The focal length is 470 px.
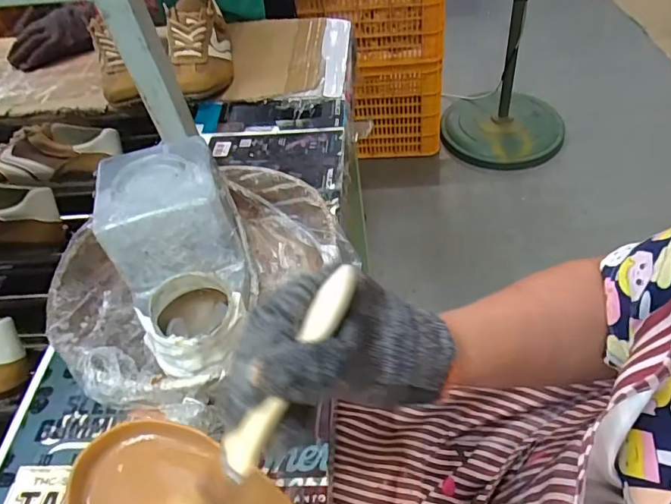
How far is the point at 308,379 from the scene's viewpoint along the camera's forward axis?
0.653ft

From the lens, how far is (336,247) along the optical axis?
0.444 meters

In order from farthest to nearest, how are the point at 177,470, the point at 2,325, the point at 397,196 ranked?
the point at 397,196, the point at 2,325, the point at 177,470

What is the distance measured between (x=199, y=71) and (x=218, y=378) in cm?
49.8

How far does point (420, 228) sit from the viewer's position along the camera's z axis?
5.146 feet

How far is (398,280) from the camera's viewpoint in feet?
4.623

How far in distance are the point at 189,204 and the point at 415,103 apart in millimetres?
1477

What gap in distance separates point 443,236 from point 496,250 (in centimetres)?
17.3

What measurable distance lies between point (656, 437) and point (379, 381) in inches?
5.33

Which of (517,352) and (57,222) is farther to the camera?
(57,222)

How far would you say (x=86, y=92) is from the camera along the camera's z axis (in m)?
0.798

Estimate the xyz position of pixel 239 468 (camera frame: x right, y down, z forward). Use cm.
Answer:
(-4.2, 9.6, 21.4)

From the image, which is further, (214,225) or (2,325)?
(2,325)

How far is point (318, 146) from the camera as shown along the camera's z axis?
2.075 feet

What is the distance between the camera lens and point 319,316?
0.717 ft

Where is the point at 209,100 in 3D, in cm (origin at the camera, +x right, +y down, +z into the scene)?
(-18.2, -22.1, 71.1)

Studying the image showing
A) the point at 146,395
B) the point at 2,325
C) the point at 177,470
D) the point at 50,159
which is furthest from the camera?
the point at 50,159

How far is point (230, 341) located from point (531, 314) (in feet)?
0.772

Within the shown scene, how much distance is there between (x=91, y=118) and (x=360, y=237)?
79.3cm

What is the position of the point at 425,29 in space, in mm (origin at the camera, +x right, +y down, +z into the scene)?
(289, -703, 1484)

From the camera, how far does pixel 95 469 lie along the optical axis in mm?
284

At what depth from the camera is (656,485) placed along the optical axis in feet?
0.684

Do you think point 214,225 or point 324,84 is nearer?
point 214,225
